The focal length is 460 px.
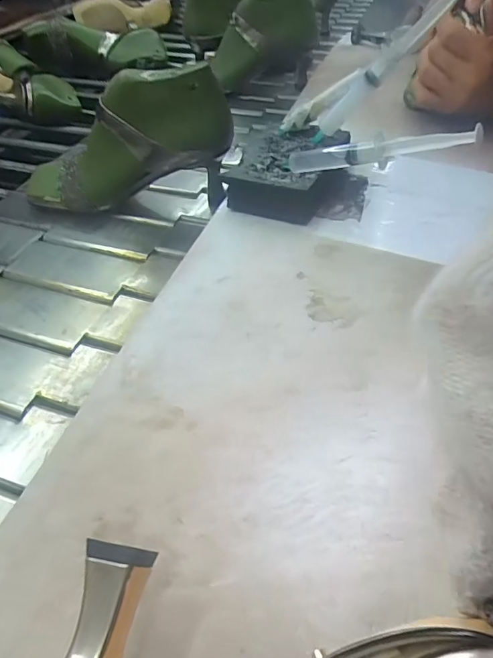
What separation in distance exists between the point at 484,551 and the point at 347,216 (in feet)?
1.087

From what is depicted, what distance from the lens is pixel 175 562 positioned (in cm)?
21.1

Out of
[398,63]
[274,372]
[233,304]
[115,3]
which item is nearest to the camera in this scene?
[274,372]

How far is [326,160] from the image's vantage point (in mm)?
375

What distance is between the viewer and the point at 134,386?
28.1 cm

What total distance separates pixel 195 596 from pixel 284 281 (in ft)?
0.712

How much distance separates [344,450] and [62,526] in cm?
14.6

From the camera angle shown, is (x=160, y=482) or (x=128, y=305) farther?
(x=128, y=305)

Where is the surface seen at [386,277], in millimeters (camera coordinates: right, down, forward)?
(105, -38, 345)

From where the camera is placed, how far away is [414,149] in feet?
1.090

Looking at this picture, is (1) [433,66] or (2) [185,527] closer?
(2) [185,527]

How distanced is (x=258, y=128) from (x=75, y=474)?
1.951 ft

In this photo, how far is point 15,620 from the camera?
19.5cm

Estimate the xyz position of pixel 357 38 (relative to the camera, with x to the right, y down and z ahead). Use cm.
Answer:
(18.4, -48.1, 76.7)

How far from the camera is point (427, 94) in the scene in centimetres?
49.0

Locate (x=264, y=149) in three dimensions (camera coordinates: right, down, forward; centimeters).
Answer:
(1.7, -16.6, 42.7)

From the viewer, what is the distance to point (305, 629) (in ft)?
0.639

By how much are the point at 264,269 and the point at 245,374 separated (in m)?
0.105

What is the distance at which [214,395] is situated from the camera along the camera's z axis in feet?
0.909

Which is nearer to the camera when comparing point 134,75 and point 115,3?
point 134,75

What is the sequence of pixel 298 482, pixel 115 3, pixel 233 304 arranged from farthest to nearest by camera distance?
pixel 115 3 → pixel 233 304 → pixel 298 482

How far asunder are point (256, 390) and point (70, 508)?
0.117 meters

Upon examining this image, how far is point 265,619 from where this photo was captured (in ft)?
0.650
